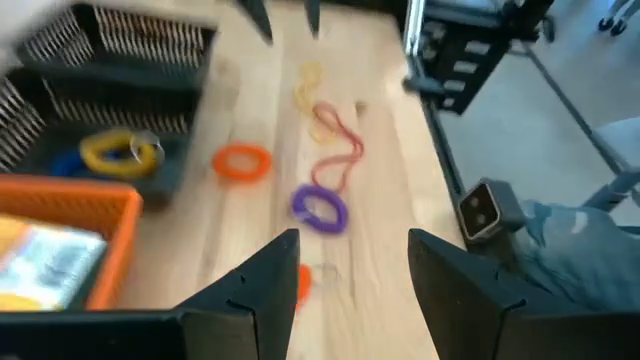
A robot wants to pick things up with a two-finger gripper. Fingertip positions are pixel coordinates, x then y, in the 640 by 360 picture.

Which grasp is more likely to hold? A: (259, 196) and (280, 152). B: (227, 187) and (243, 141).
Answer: B

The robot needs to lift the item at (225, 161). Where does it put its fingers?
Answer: [[237, 190], [248, 141]]

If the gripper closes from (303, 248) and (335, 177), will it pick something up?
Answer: Yes

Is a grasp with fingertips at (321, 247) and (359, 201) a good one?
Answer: No

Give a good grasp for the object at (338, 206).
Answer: [[301, 233], [335, 187]]

